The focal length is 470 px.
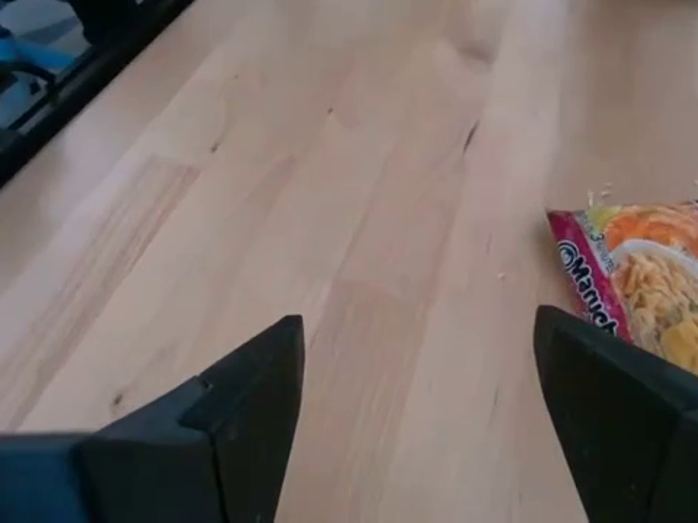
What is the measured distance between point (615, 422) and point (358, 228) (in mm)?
178

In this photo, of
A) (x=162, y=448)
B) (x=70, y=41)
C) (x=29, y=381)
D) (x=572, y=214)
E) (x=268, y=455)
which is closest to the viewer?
(x=162, y=448)

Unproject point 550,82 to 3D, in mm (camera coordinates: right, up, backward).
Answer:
(138, 123, -318)

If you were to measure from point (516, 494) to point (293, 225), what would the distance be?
15.5 cm

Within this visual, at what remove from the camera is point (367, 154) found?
10.76 inches

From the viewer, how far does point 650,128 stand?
0.294 metres

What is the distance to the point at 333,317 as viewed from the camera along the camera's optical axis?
8.43 inches

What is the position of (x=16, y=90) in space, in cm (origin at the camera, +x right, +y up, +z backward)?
(-18.4, 9.5, -26.5)

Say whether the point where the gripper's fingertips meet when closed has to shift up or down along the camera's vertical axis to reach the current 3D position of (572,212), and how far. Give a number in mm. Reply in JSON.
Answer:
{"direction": "up", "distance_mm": 43}

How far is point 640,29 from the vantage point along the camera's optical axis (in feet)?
1.177

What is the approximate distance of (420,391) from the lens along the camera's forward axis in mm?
196

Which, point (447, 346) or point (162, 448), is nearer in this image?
point (162, 448)

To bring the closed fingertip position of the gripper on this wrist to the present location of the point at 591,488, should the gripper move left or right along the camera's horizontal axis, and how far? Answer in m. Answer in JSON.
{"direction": "right", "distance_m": 0.029}

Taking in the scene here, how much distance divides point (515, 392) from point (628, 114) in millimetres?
217

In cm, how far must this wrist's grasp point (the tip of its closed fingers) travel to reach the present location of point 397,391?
9.4

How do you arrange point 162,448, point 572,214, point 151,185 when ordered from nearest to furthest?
1. point 162,448
2. point 572,214
3. point 151,185

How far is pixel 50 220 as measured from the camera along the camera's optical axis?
0.239 m

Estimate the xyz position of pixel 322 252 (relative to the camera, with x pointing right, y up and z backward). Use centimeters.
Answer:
(-1.3, 0.5, -23.4)

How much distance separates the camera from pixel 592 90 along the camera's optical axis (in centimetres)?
31.4

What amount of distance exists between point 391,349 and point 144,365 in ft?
0.337

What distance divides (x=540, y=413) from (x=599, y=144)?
0.180m

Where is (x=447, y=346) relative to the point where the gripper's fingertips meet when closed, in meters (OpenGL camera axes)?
(0.029, -0.019, -0.099)

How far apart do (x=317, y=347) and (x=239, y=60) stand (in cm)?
21.7

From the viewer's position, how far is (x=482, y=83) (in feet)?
1.032

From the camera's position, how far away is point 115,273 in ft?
0.730

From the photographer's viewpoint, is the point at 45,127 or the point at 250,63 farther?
the point at 250,63

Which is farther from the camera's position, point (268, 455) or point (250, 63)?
point (250, 63)
